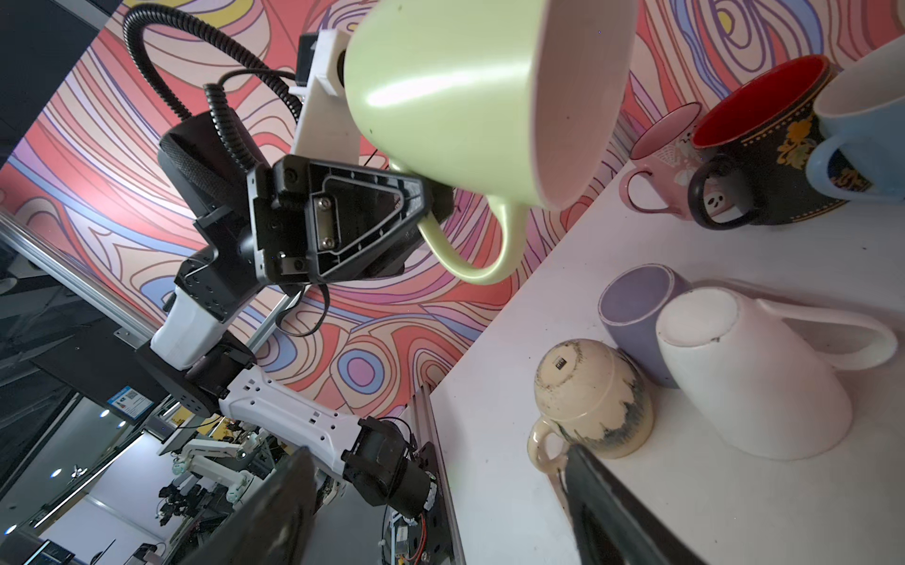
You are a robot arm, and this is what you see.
Counting objects from the left edge of the photo, would the white mug near (761, 385) be counted before the green mug near (485, 87)?
[A] no
[B] yes
A

Seen from the camera, would moving leftward make the gripper's sideways miss of the white mug near (761, 385) worse?
[A] yes
[B] no
A

Which vertical rule-of-thirds line is the cream mug near (592, 397) farther from: right or left?
[A] left
[B] right
A

Suppose I mirror this picture across its horizontal axis. Would the cream mug near (592, 397) then appear on the left or right?
[A] left
[B] right
B

In image coordinates where y increases downward, which object has the smaller y value: the white mug near (761, 385) or the green mug near (485, 87)?
[A] the white mug
[B] the green mug
B

